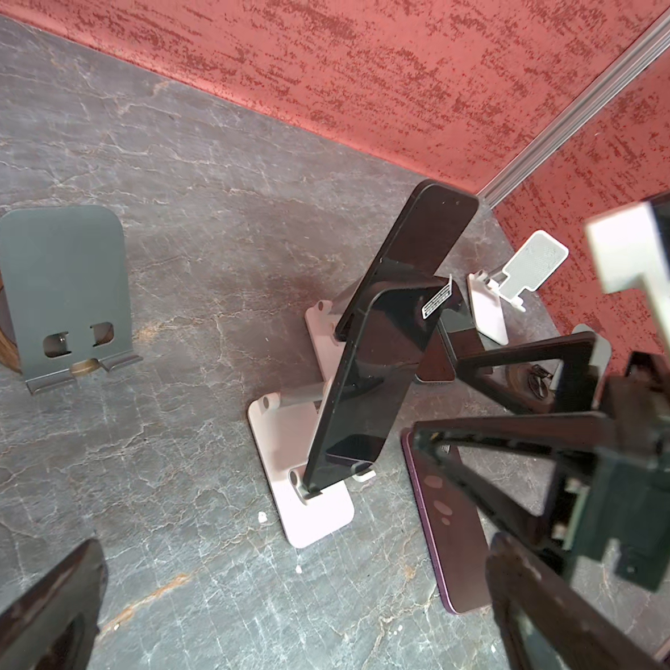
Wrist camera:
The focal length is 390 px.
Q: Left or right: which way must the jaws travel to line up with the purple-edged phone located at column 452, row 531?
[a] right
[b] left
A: a
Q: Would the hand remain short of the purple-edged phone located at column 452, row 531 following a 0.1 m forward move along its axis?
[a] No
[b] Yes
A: b
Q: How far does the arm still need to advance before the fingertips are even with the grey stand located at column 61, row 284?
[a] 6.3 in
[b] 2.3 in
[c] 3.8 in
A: a
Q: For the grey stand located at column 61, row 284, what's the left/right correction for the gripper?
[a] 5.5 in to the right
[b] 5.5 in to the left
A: b
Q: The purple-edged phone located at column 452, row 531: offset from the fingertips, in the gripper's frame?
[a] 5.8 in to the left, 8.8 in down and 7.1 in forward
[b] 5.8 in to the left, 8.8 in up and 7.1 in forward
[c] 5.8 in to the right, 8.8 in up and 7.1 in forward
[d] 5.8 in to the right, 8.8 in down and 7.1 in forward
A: d
